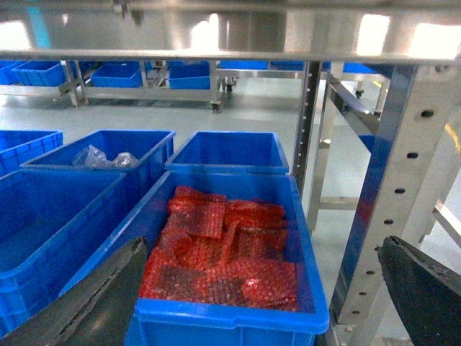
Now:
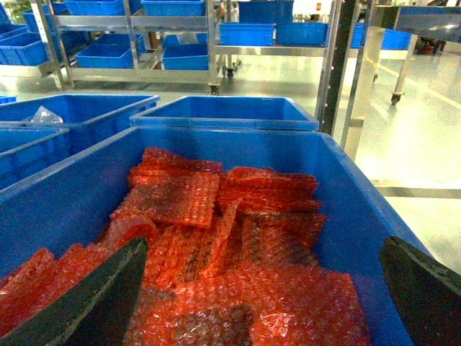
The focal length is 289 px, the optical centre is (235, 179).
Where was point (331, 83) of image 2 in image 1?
[304, 130]
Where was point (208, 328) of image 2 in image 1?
[223, 286]
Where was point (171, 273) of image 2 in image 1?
[202, 263]
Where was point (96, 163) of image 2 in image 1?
[153, 201]
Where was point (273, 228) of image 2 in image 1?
[257, 238]
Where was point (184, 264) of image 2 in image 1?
[208, 258]
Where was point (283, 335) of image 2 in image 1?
[255, 287]
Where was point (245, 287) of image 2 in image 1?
[239, 269]
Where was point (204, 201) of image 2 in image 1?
[216, 222]
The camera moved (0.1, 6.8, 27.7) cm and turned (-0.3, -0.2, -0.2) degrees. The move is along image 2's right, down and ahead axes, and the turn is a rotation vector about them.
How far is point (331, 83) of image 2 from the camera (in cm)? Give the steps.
In image 1: (304, 130)
Lens distortion: small
Corrected for the turn = (304, 130) rotated by (0.3, 0.2, 0.2) degrees = (305, 129)
Shift in y = 129 - 83 = 46 px
Pixels from centre = 129 - 179 = -50 px
Depth = (focal length * move down - pixels from centre * move ahead) / shift = (289 * 6.8 - (-50) * 27.7) / 46 = (1965.2 - (-1385)) / 46 = 3350.2 / 46 = 72.8 cm
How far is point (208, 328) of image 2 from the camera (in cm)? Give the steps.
In image 1: (223, 286)
Lens distortion: small
Corrected for the turn = (223, 286) rotated by (0.3, 0.2, 0.2) degrees = (224, 284)
Shift in y = 284 - 328 = -44 px
Pixels from centre = 284 - 179 = 105 px
Depth = (focal length * move down - pixels from centre * move ahead) / shift = (289 * 6.8 - 105 * 27.7) / (-44) = (1965.2 - 2908.5) / (-44) = -943.3 / (-44) = 21.4 cm
